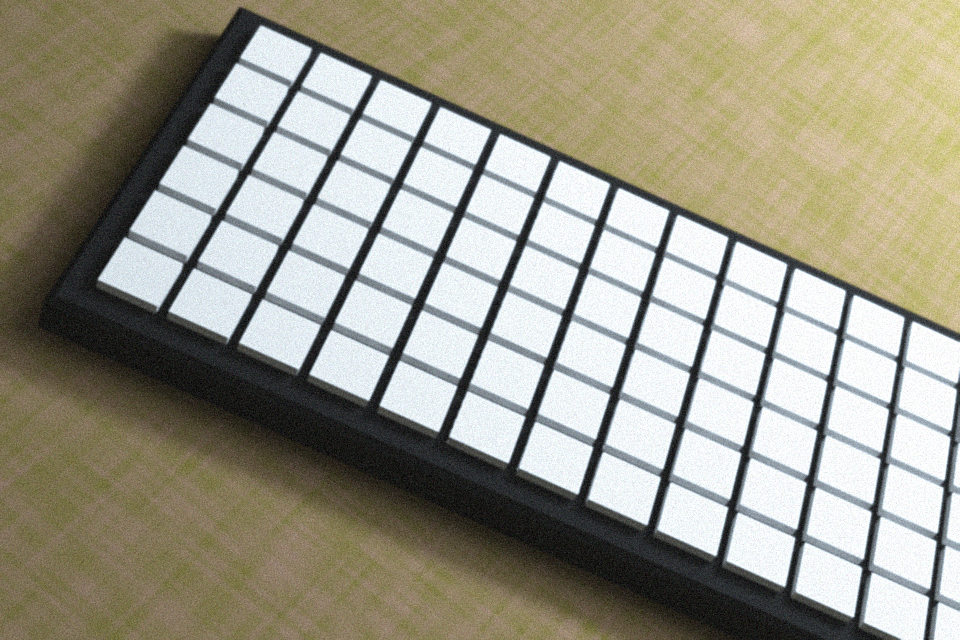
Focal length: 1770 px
Which one is less deep in the scene, the keyboard @ (532, 346) or the spot at pixel (829, 90)? The keyboard @ (532, 346), I think.
Camera distance of the spot at pixel (307, 620)? The camera is 41.4 cm from the spot at pixel (307, 620).
Need depth of the spot at pixel (769, 596) from the camera. Somewhere near 44.3 cm.
I want to know how far the spot at pixel (628, 553) is from the camera. Approximately 43.8 cm.
Between the spot at pixel (370, 437) and the keyboard @ (532, 346), how far is it? Around 5.6 cm, point to point.
For the log: distance between the spot at pixel (628, 553) and the spot at pixel (307, 620)? Approximately 8.2 cm.
Find out if the spot at pixel (370, 437) is farther than 33 cm from the camera
(Y/N) Y
